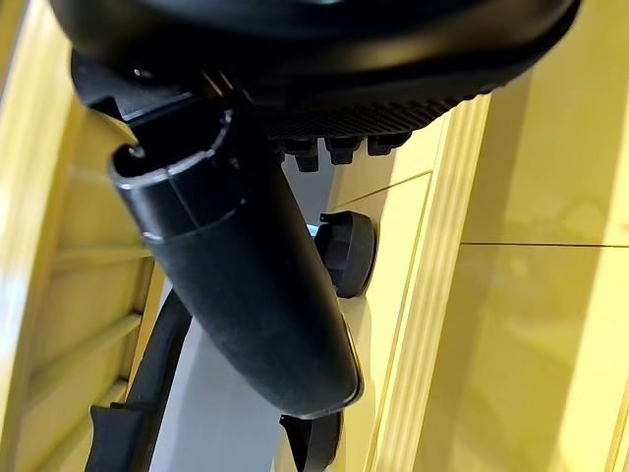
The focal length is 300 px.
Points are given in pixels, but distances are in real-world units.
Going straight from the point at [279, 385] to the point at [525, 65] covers 4 inches.
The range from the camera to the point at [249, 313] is 3 inches.
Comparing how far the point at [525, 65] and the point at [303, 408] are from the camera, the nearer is the point at [525, 65].
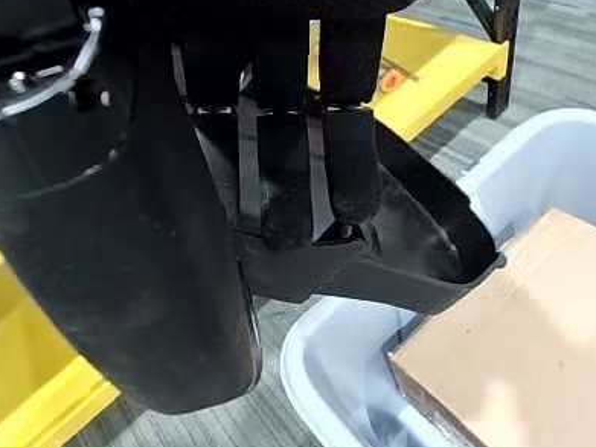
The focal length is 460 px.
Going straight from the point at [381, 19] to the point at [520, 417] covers 18 inches.
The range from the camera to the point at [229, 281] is 3 inches.
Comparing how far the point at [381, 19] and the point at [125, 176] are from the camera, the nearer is the point at [125, 176].
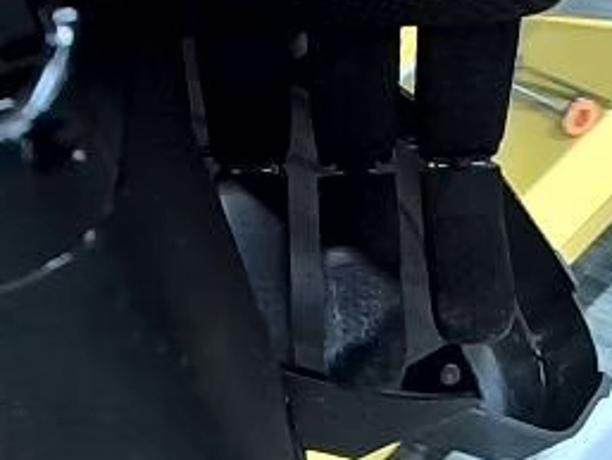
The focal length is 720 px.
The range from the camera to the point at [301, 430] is 4 inches.
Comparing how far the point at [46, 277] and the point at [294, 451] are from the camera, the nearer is the point at [46, 277].
